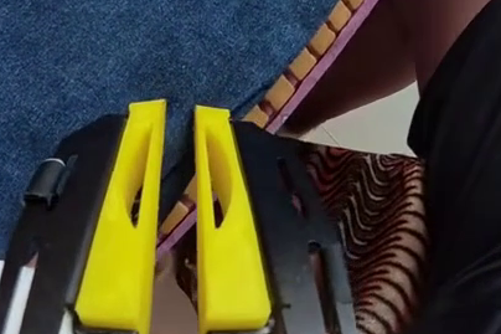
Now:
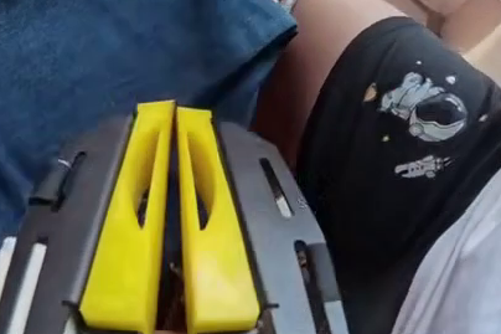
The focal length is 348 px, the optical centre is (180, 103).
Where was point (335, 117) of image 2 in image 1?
[486, 61]
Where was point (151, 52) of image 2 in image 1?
out of view
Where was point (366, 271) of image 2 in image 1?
[484, 245]
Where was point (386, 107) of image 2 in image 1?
out of view
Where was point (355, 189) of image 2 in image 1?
[495, 156]
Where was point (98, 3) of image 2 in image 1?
out of view
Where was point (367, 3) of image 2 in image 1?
out of view
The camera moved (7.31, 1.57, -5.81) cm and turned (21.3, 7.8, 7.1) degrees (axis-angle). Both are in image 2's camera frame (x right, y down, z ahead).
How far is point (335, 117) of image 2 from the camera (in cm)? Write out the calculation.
Match in image 1: (486, 61)
Lens distortion: too large to triangulate
Estimated depth ≈ 31.6 cm
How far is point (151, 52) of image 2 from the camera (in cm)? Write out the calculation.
Match in image 1: out of view, so can't triangulate
Estimated depth ≈ 32.4 cm
